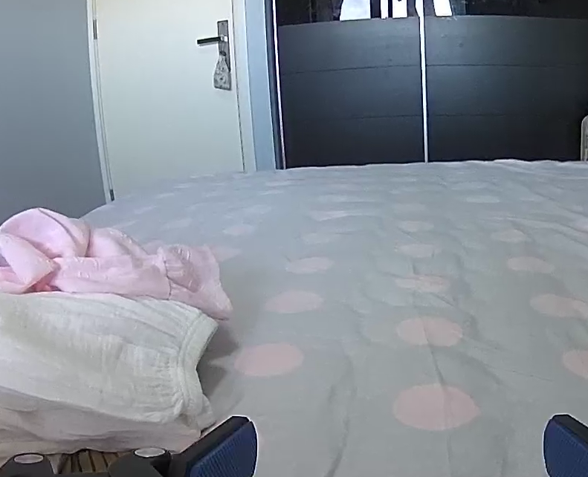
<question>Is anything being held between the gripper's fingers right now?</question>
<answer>No, nothing is held</answer>
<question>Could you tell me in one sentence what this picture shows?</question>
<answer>A bedroom seen from low over a grey bed cover with pink dots, with pink and white fabric items piled on the left and a door and dark wardrobe behind.</answer>
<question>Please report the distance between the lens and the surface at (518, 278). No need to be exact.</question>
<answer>The surface at (518, 278) sits about 0.7 m away.</answer>
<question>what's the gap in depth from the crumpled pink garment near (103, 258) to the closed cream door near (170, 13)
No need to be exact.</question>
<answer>About 2.0 m further away.</answer>
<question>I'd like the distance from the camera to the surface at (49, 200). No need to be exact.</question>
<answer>2.4 m.</answer>
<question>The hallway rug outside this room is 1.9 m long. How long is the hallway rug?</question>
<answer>1.9 m</answer>
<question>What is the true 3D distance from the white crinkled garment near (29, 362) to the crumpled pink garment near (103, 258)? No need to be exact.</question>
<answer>0.2 m or so.</answer>
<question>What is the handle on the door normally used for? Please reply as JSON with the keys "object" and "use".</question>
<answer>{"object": "door handle", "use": "opening and closing the door"}</answer>
